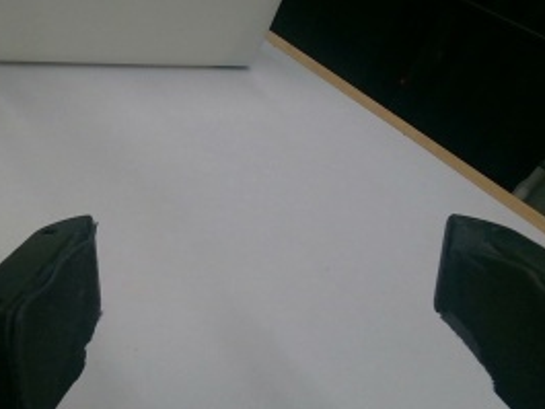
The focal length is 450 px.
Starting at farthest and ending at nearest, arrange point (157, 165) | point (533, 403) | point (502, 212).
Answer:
point (502, 212), point (157, 165), point (533, 403)

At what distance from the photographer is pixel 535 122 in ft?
6.305

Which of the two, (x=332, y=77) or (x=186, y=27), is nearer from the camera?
(x=186, y=27)

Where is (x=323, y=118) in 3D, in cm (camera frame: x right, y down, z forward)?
(4.8, -8.2, 43.5)

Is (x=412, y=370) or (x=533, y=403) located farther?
(x=412, y=370)

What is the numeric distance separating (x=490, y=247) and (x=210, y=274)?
0.508 feet

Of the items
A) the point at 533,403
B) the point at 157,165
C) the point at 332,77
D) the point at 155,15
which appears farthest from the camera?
the point at 332,77

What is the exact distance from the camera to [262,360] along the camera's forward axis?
0.194 meters

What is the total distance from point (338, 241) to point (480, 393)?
109mm

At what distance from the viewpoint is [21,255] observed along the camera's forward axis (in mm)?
72

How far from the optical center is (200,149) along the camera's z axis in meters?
0.310

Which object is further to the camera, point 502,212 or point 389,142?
point 389,142

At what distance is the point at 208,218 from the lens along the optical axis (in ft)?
0.837

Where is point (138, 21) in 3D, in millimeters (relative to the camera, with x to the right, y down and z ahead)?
(-105, -144, 343)

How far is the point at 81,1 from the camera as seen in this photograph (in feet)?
0.993

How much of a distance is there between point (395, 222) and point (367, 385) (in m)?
0.148

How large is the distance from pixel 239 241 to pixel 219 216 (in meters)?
0.021

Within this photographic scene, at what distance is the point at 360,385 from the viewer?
20.4 cm

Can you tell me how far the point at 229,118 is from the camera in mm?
363

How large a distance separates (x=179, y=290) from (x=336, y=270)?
97mm

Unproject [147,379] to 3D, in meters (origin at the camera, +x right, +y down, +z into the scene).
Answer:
(-0.048, 0.067, 0.166)

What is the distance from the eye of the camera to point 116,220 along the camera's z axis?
22.5cm

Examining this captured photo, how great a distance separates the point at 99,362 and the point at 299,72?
41.9 centimetres
